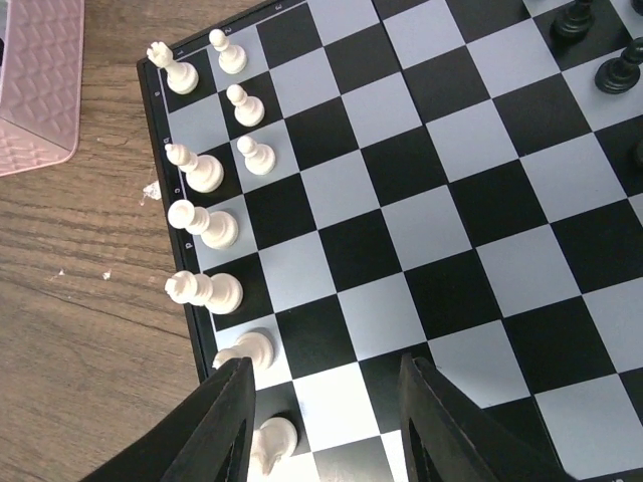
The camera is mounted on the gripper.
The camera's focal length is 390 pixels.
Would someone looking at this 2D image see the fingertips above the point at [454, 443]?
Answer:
Yes.
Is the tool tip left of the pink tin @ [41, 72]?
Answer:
no
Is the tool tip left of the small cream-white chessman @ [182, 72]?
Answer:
no
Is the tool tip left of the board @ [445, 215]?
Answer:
yes
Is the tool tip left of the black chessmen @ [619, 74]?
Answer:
yes
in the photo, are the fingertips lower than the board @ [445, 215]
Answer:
Yes.
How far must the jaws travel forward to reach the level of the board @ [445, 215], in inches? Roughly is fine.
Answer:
About 4 in.
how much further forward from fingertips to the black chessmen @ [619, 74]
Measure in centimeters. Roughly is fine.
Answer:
The black chessmen @ [619, 74] is 11 cm ahead.
